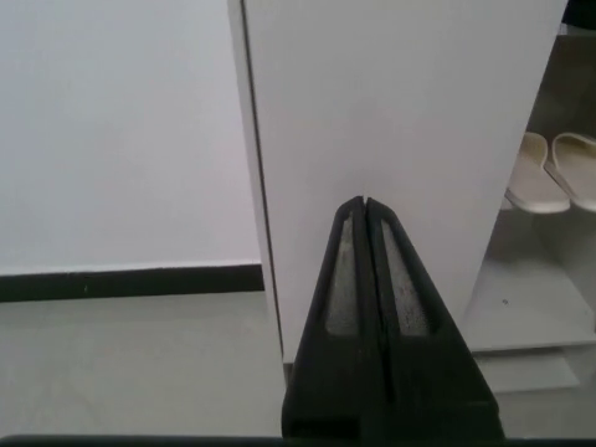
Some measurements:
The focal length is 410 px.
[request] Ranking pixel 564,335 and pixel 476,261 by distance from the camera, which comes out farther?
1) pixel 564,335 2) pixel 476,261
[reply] 1
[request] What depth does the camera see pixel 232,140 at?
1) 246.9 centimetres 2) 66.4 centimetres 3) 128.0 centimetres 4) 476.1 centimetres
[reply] 2
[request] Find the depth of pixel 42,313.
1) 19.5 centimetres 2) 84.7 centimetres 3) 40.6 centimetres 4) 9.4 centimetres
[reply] 2
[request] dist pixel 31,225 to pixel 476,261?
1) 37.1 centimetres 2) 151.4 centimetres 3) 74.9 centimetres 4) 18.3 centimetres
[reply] 3
